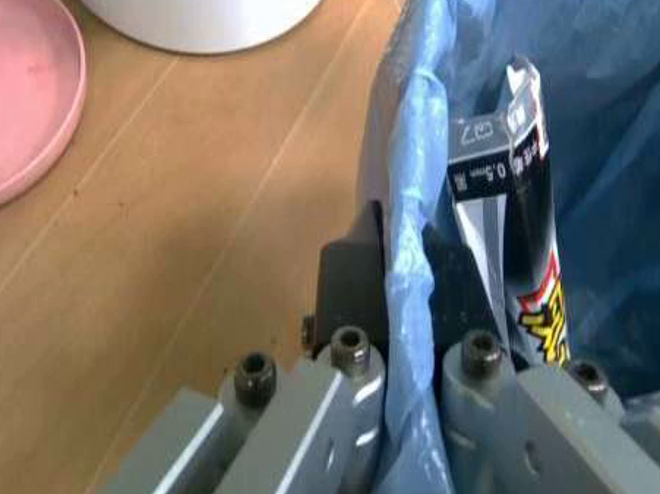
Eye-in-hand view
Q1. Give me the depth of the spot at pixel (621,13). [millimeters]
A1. Maybe 178 millimeters.

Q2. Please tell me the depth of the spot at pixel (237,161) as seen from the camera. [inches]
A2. Looks like 18.5 inches.

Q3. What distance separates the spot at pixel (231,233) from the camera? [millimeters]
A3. Maybe 444 millimeters.

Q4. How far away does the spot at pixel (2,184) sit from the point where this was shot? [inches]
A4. Somewhere near 15.7 inches.

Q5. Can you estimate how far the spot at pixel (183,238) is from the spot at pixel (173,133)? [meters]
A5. The distance is about 0.090 meters.

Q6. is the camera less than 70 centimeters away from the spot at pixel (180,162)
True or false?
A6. true

